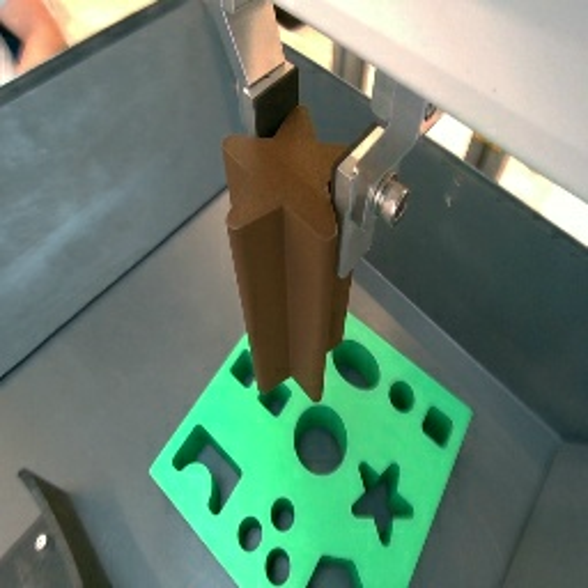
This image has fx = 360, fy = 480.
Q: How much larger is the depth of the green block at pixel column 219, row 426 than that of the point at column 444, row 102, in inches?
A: 10.9
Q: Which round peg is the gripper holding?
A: It's not round; the peg in the gripper is star-shaped.
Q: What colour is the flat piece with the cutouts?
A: It's bright green.
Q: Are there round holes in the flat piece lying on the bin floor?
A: Yes, it has several round holes.
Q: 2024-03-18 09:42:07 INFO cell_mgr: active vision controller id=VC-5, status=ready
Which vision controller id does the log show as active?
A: The active vision controller id is VC-5.
